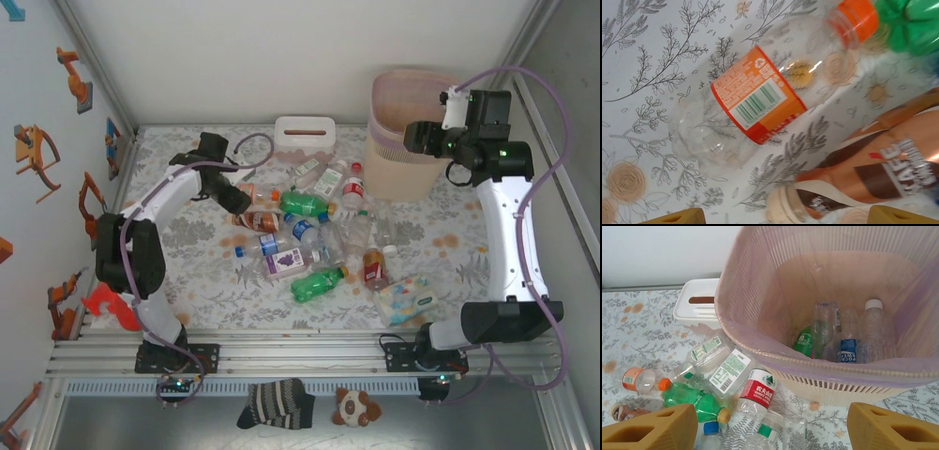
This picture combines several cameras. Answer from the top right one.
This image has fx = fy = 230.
Operator: Relative to the gripper, where exactly is the green plastic bottle located at column 927, row 24: left/right, above/below, ahead/behind, in centimeters?
Robot: 8.7 right, 7.5 up, 8.6 forward
